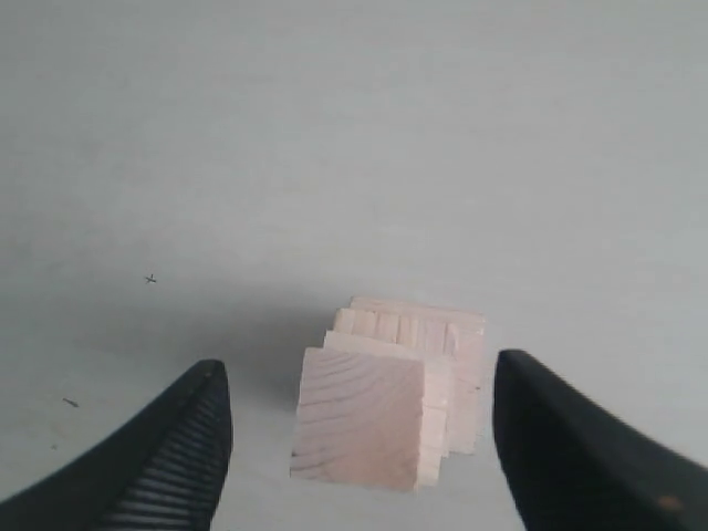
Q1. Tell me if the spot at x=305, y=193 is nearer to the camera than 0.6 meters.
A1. Yes

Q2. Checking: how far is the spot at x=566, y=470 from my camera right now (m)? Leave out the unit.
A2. 0.085

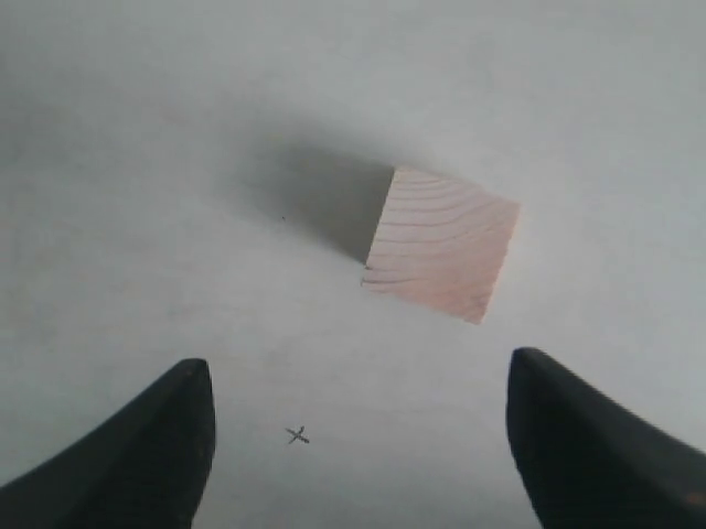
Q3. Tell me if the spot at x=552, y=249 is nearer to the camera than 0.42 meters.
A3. Yes

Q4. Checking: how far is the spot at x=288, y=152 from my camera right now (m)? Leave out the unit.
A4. 0.202

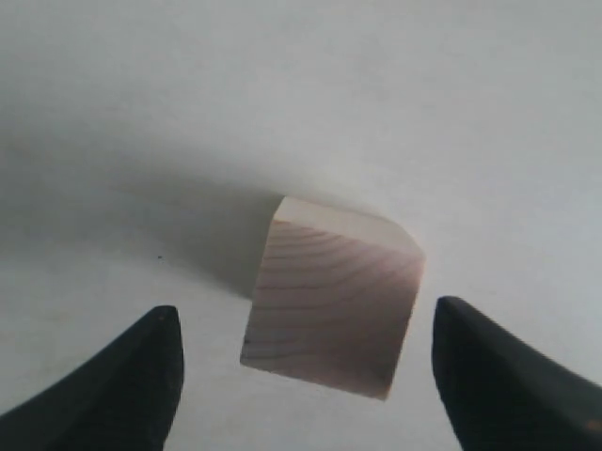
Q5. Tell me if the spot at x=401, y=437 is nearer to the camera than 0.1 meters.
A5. No

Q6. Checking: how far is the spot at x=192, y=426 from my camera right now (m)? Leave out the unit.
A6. 0.164

